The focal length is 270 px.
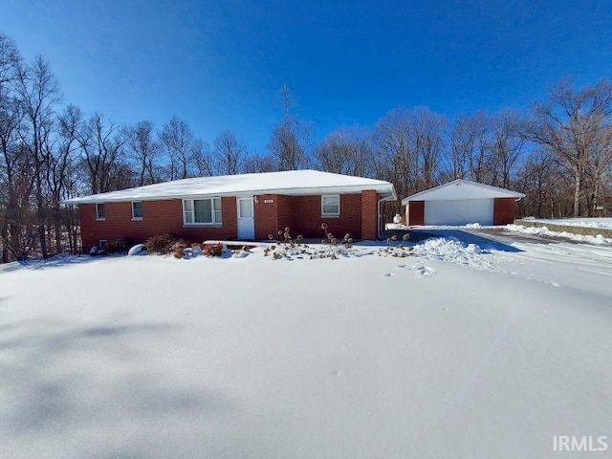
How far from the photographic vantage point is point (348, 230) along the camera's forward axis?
12945 millimetres

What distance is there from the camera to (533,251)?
9.32 metres

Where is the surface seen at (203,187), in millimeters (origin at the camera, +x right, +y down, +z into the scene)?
(-5536, -2240, 14453)

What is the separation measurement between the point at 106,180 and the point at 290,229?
26.5 m

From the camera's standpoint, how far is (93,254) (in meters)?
13.7

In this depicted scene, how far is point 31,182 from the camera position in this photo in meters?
22.2

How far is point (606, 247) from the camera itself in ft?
33.2

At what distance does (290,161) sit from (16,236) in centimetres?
2285

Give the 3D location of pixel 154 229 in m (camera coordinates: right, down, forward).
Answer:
(-8.18, -0.03, 14.48)

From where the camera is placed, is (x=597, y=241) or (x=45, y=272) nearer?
(x=45, y=272)

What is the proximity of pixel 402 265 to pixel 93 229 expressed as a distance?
57.5 ft

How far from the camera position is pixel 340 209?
13.0 m

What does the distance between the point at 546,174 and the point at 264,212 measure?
36318 mm

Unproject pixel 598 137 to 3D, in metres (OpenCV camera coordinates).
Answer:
(28.59, -9.03, 26.27)

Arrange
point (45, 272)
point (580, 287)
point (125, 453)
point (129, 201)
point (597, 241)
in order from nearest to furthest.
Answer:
point (125, 453) → point (580, 287) → point (45, 272) → point (597, 241) → point (129, 201)

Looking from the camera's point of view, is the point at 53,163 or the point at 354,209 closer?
the point at 354,209

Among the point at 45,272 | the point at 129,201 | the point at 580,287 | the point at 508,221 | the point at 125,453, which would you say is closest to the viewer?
the point at 125,453

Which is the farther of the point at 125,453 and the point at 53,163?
the point at 53,163

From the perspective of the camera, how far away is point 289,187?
12000 millimetres

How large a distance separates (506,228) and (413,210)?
740 cm

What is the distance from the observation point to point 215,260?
8930mm

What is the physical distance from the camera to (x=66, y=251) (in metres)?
24.2

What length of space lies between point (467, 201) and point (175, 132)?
33.6 metres
